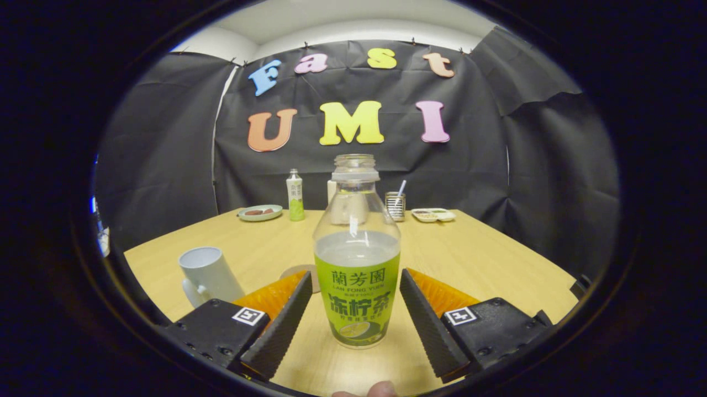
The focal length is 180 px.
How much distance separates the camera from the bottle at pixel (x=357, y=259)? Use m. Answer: 0.109 m
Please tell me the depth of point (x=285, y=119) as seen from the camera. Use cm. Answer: 82.3 cm
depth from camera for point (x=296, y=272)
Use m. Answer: 0.280 m
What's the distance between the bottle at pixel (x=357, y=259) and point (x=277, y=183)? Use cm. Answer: 88.4 cm
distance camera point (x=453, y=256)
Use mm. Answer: 319 mm
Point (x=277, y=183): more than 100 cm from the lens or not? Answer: nope
